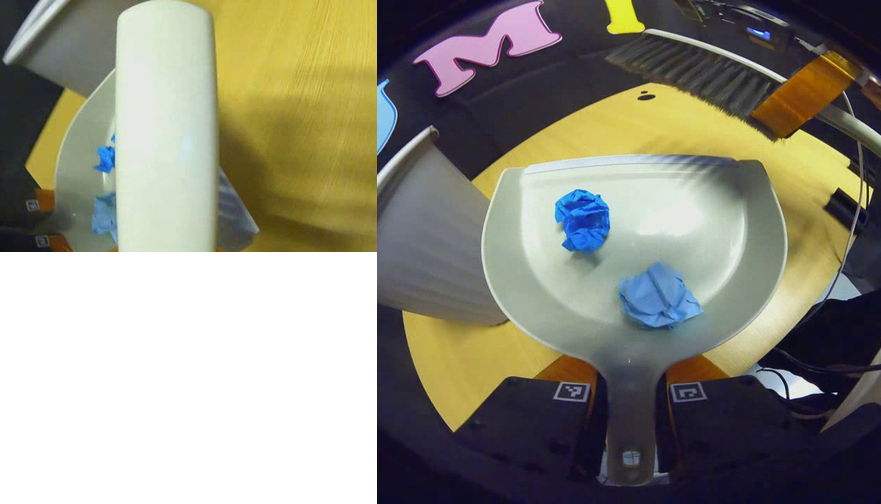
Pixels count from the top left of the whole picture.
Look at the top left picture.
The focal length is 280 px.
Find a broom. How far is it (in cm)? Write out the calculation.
Position in the image: (165, 147)
Opposite edges: (117, 222), (216, 222)
Size in the image = 216 - 117 = 99 px
True size ≈ 3.4 cm
Depth = focal length · true size / size in the image = 280 · 3.4 / 99 = 9.6 cm
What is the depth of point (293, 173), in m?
0.26
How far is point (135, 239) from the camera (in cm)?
9.0
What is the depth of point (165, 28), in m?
0.09
